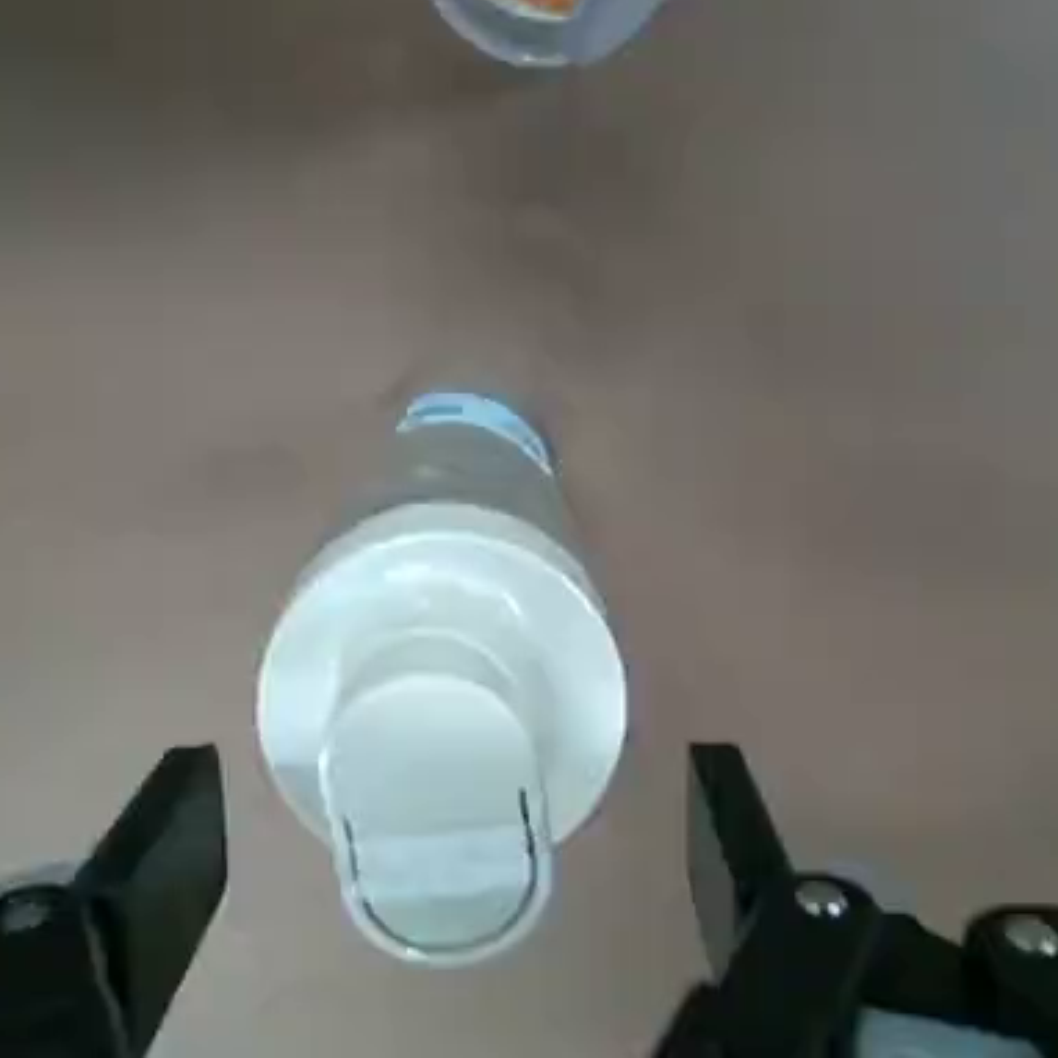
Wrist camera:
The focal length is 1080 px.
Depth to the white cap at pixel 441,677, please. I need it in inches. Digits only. 5.5
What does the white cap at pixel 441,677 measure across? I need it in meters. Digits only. 0.059
